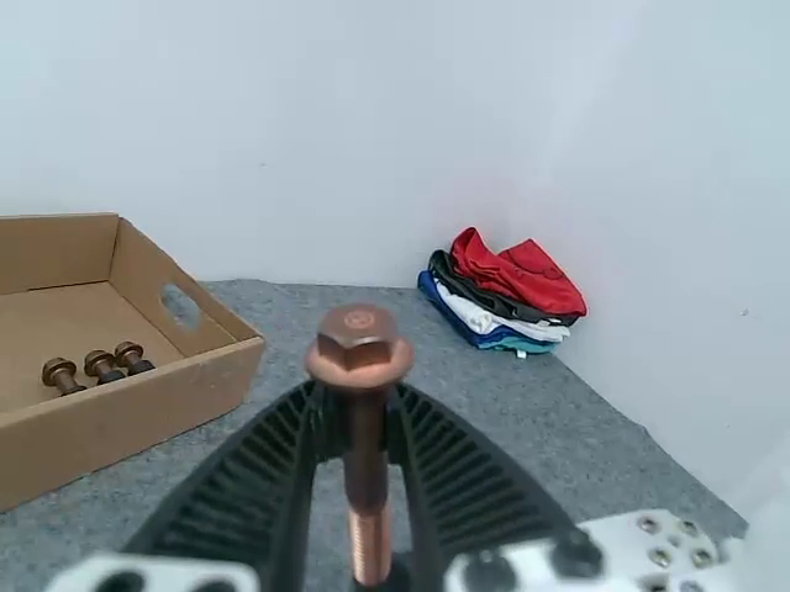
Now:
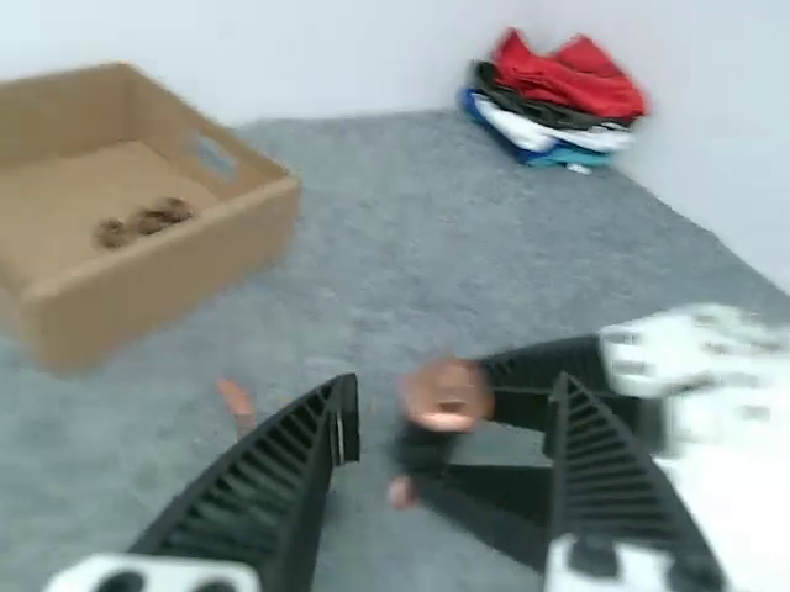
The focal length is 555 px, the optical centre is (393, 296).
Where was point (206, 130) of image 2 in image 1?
[181, 284]
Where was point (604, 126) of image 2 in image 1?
[548, 321]
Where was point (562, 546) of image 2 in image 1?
on the gripper
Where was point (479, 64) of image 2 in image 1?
[442, 254]
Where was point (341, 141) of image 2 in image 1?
[306, 306]
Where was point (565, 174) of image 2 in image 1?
[512, 359]
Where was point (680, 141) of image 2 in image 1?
[615, 341]
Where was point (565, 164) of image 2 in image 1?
[512, 350]
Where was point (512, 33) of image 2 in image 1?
[473, 233]
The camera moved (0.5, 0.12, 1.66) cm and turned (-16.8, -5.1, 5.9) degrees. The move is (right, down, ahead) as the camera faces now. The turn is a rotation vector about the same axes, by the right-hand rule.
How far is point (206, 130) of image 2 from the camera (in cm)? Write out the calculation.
In image 1: (181, 284)
Lens distortion: small
Without the rotation = (181, 284) rotated by (16.8, 5.1, -5.9) degrees = (219, 139)
Parallax in x = 219 - 206 = 13 px
Pixels from centre = 219 - 393 = -174 px
Depth = (focal length · move right - pixels from centre · move ahead) / parallax = (555 · 0.5 - (-174) · 1.66) / 13 = (277.5 - (-288.84)) / 13 = 566.34 / 13 = 43.6 cm
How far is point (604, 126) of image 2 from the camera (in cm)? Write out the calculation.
In image 1: (548, 321)
Lens distortion: small
Without the rotation = (548, 321) rotated by (16.8, 5.1, -5.9) degrees = (603, 134)
Parallax in y = 134 - 126 = 8 px, too small to triangulate
Depth by eye ≈ 67.6 cm
